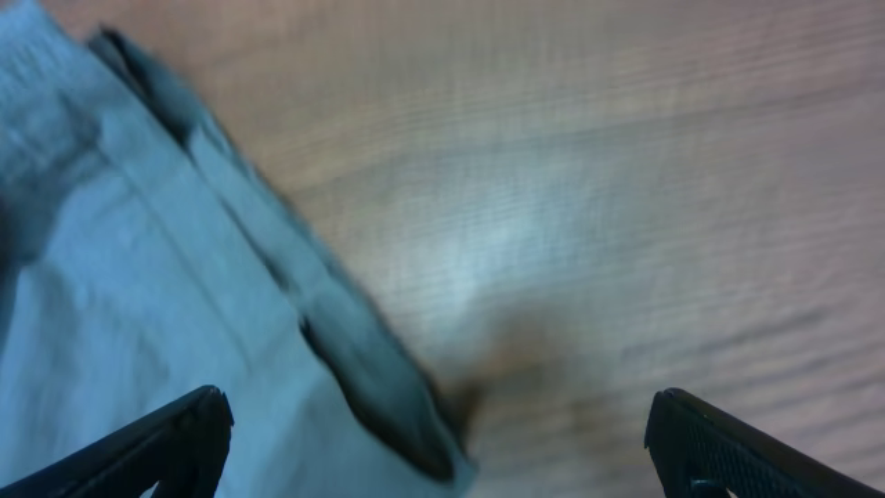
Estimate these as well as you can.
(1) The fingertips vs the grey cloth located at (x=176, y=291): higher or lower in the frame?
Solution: lower
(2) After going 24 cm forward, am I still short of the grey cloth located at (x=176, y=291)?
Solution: no
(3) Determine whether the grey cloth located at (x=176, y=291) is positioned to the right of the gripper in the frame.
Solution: no
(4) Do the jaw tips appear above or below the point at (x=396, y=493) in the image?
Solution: above
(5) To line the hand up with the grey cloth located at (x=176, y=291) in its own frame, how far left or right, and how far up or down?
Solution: left by 12.6 cm / down by 3.7 cm
